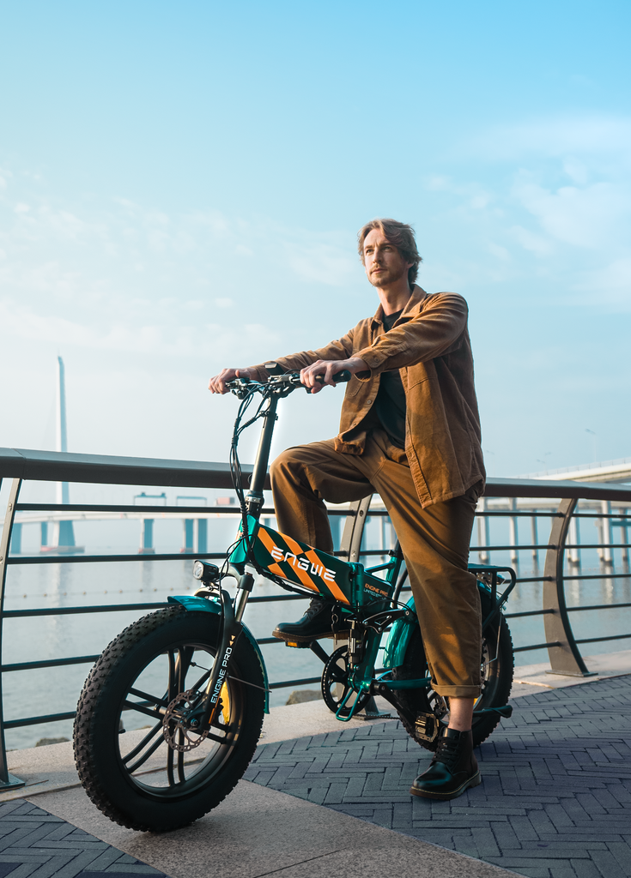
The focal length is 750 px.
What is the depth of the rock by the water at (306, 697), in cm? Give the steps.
Endpoints: (285, 701), (321, 695)
Actual size ≈ 37.5 cm
Size in pixels = sqrt((321 - 285)^2 + (701 - 695)^2) = 36 px
Distance = focal length * actual size / size in pixels = 750 * 37.5 / 36 = 781.2 cm
